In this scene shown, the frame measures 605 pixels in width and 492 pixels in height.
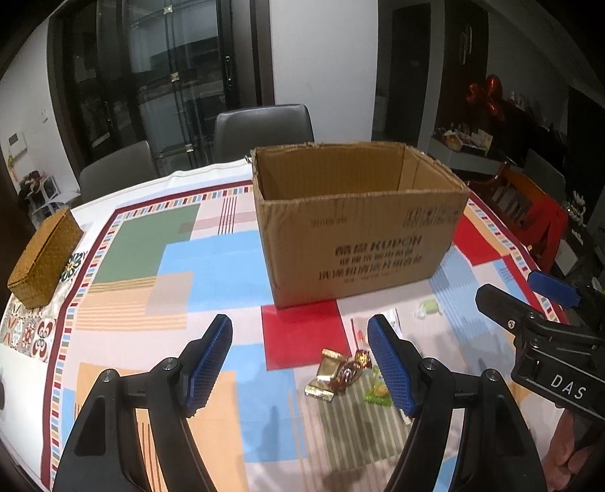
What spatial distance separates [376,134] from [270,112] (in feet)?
9.36

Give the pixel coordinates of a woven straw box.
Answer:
(45, 257)

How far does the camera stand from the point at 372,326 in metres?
0.11

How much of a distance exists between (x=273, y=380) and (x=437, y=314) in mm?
224

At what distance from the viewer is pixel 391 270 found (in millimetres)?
266

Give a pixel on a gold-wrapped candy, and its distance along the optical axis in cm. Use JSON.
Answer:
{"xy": [333, 375], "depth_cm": 21.2}

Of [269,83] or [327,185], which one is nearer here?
[327,185]

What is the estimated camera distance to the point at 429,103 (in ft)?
6.10

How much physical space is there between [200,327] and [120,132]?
1.68 m

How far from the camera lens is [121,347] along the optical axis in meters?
0.24

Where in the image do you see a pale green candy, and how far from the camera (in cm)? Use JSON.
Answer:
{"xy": [429, 307], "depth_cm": 26.4}

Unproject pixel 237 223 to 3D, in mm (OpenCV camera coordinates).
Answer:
(-113, -62, 408)

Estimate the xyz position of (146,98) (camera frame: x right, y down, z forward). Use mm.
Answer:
(-957, -988, 952)

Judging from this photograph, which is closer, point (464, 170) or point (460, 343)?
point (460, 343)

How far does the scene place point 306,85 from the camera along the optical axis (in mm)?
1019

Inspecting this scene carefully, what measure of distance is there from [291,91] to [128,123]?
3.652 ft

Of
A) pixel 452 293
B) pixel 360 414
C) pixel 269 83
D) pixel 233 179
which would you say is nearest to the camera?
pixel 360 414

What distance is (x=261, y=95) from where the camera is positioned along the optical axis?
3.410ft

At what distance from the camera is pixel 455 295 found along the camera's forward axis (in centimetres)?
28.4

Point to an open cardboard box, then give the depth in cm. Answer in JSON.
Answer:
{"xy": [359, 235], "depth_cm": 21.3}

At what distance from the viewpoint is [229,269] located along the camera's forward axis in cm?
33.2

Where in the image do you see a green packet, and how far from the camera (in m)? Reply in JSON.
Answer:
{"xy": [378, 390], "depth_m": 0.198}
